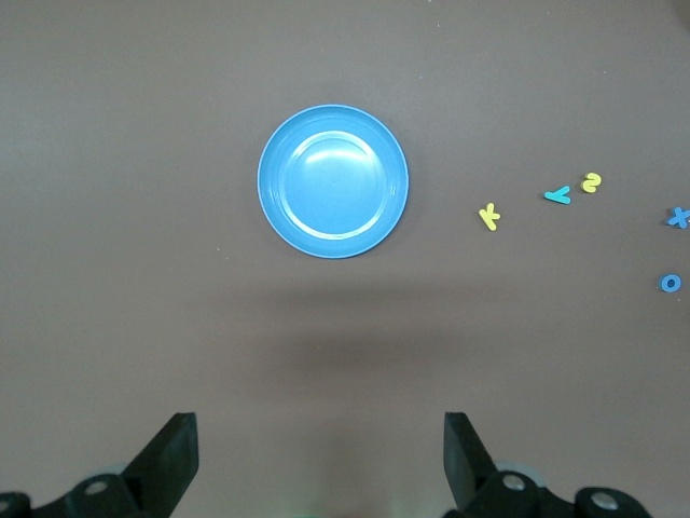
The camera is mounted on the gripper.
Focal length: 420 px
- Euclidean distance the surface at (x=108, y=200) to the surface at (x=372, y=414): 19 inches
- distance from camera to the surface at (x=372, y=414): 24 inches
- distance from camera to the surface at (x=94, y=67): 22 inches
- camera-to-surface at (x=237, y=76) distance: 22 inches
- the surface at (x=553, y=203) z distance from camera: 22 inches
